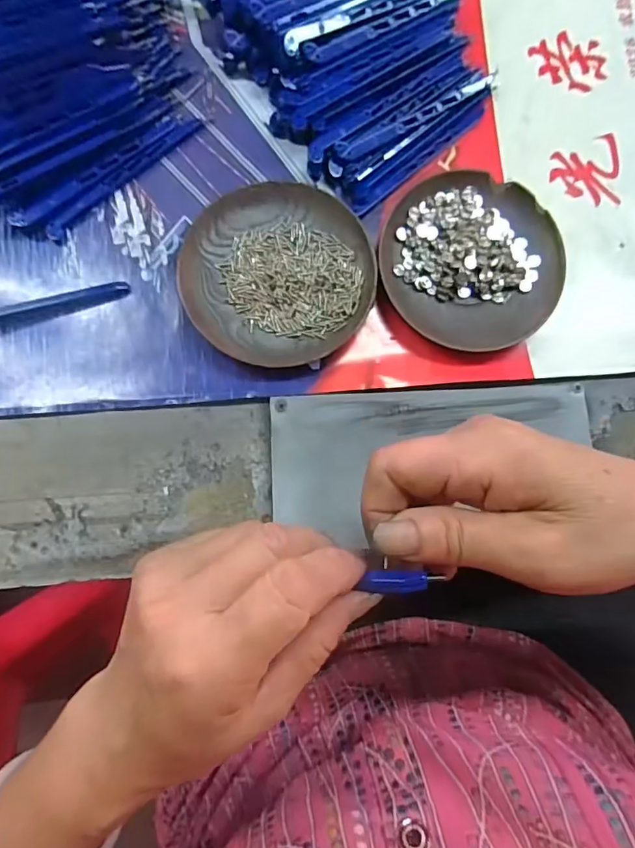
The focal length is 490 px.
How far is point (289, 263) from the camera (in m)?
0.298
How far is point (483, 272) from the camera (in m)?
0.302
